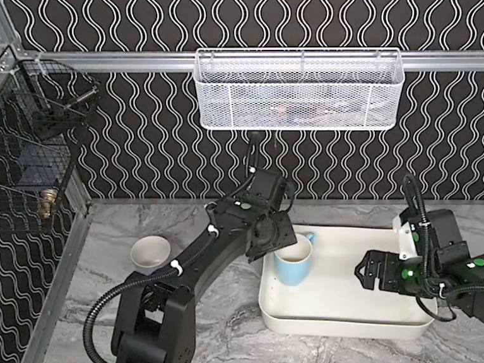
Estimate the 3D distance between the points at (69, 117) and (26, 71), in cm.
12.8
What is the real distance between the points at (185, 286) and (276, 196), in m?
0.287
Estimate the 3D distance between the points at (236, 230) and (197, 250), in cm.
7.7
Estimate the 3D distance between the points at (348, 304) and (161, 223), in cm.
50.5
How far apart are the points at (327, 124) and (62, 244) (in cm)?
73.6
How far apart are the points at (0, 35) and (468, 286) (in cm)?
94.3
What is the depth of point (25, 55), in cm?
93.3
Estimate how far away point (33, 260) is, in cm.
104.0
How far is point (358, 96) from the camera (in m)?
0.963
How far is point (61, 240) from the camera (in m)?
1.184
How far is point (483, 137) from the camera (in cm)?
111.6
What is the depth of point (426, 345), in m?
0.976
